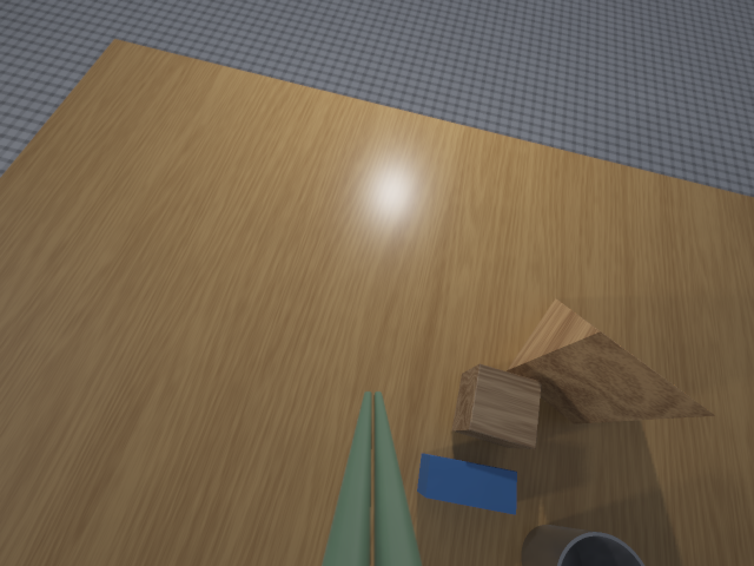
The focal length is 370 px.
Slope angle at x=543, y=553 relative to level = 83°
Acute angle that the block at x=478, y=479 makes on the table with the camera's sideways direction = 10°
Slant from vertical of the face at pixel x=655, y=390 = 0°
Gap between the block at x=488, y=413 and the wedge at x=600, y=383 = 0.9 centimeters
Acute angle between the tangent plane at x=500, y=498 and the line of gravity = 90°
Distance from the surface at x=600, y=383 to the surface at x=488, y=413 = 7.5 centimeters
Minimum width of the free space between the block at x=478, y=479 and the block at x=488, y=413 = 1.7 centimeters
